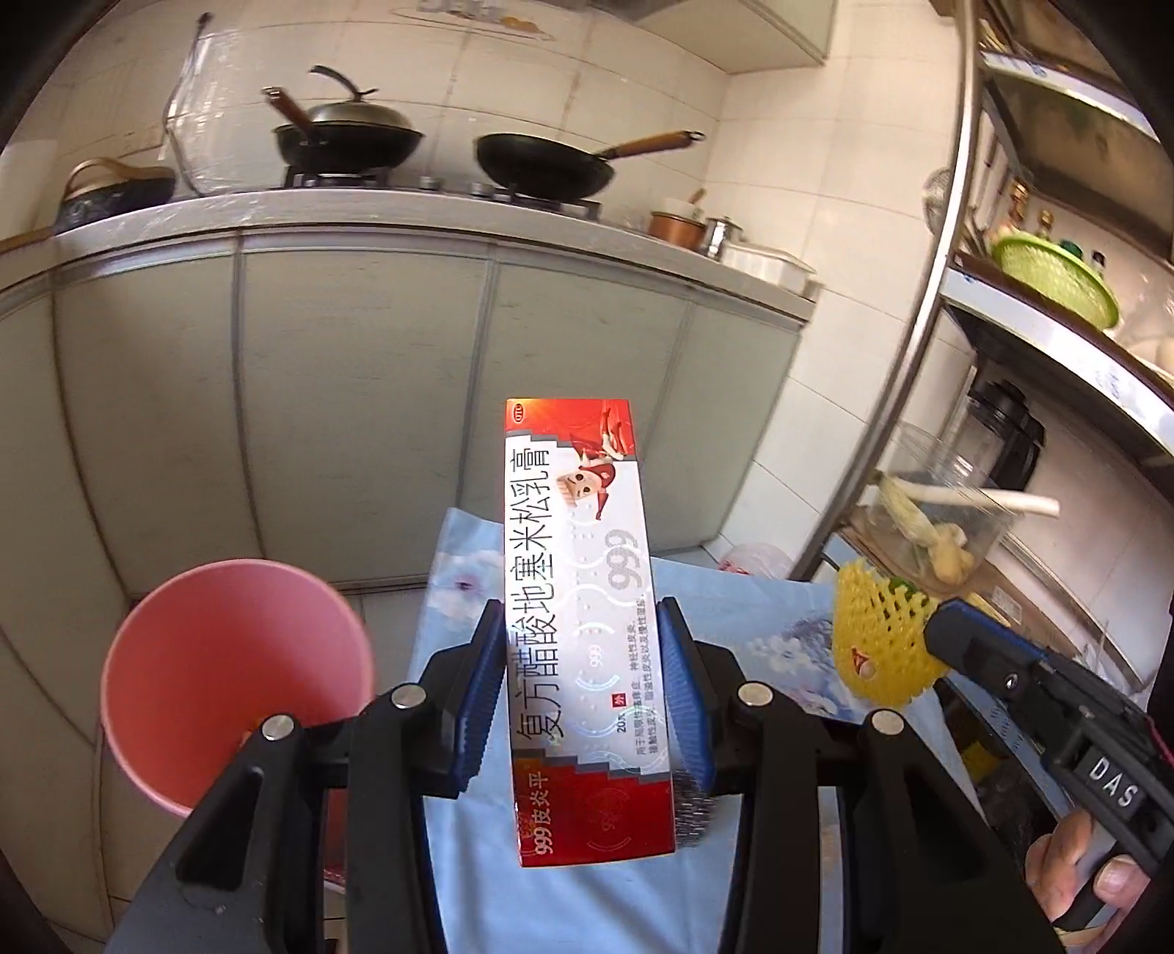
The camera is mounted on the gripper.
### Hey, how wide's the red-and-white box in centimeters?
3.7 cm

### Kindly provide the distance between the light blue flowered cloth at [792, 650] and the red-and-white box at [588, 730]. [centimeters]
35.7 cm

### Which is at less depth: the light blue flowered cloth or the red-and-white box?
The red-and-white box

